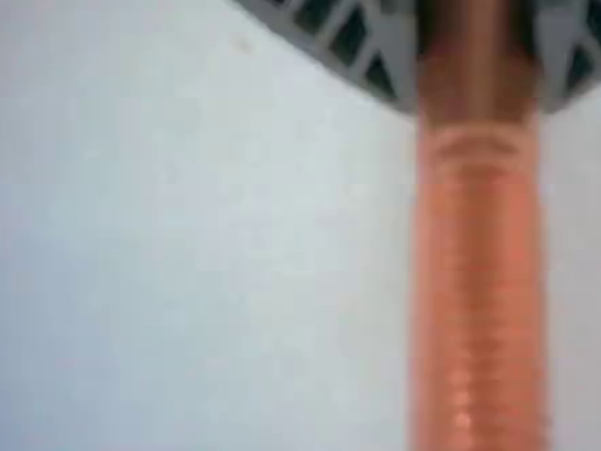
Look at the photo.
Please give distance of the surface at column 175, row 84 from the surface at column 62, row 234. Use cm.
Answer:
5
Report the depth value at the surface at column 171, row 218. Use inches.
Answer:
5
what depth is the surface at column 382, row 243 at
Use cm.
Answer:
14
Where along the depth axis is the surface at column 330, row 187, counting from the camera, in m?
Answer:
0.13
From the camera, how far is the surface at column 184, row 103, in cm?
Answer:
12
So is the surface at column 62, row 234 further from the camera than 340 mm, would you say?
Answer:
no
